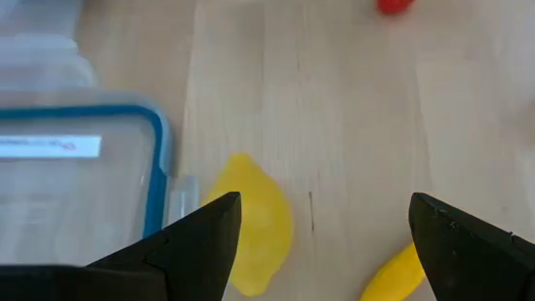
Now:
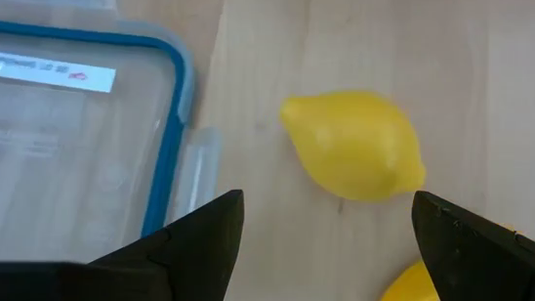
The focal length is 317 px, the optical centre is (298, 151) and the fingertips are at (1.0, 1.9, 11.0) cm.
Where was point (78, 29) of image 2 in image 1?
[63, 107]
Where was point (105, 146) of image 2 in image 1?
[97, 205]
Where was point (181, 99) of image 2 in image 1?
[161, 153]
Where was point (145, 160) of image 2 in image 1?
[135, 213]
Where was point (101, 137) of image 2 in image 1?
[92, 197]
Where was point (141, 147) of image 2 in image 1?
[129, 201]
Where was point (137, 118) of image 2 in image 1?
[123, 176]
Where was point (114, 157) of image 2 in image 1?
[106, 215]
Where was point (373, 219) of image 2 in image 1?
[343, 232]
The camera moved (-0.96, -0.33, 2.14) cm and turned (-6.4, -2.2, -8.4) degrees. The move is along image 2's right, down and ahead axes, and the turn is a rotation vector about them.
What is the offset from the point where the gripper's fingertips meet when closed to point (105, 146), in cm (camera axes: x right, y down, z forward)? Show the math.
In image 1: (97, 205)
Lens distortion: small
Corrected for the turn = (97, 205) rotated by (6.4, 2.2, 8.4) degrees = (112, 140)
Parallax in x = 112 - 105 = 7 px, too small to triangulate
Estimated depth ≈ 14.2 cm
Right of the camera = (x - centre x) · depth / focal length = (105 - 298) · 14.2 / 317 = -8.6 cm
Down from the camera = (y - centre y) · depth / focal length = (146 - 151) · 14.2 / 317 = -0.2 cm
From the fingertips = (right, down, depth) - fingertips = (-8.6, -0.2, 14.2) - (1.0, 1.9, 11.0) = (-9.6, -2.1, 3.2) cm
Between the fingers? no
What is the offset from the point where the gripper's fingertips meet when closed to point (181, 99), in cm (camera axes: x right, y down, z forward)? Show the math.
In image 1: (161, 153)
Lens distortion: small
Corrected for the turn = (161, 153) rotated by (6.4, 2.2, 8.4) degrees = (178, 99)
Parallax in x = 178 - 181 = -3 px, too small to triangulate
Estimated depth ≈ 14.5 cm
Right of the camera = (x - centre x) · depth / focal length = (181 - 298) · 14.5 / 317 = -5.4 cm
Down from the camera = (y - centre y) · depth / focal length = (99 - 151) · 14.5 / 317 = -2.4 cm
From the fingertips = (right, down, depth) - fingertips = (-5.4, -2.4, 14.5) - (1.0, 1.9, 11.0) = (-6.4, -4.3, 3.5) cm
Between the fingers? no
